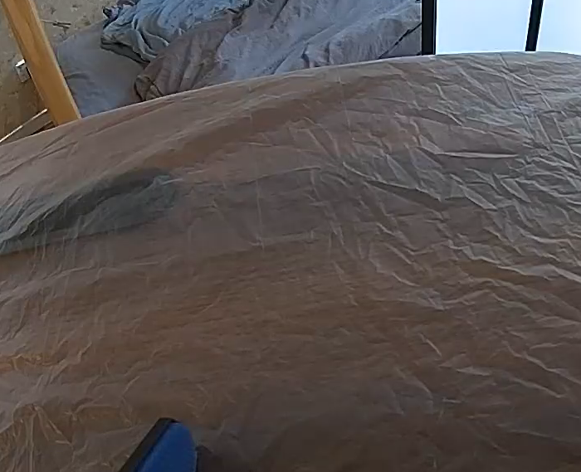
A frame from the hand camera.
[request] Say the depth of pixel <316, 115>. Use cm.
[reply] 19.0 cm or so.
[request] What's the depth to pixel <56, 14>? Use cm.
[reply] About 202.1 cm from the camera.
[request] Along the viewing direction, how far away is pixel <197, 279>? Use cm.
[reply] Its depth is about 14.8 cm.
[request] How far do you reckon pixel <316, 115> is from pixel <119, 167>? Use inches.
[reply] ~3.1 in
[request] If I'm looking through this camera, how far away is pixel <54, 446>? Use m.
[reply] About 0.122 m.
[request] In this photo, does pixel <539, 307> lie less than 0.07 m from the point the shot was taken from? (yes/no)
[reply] no
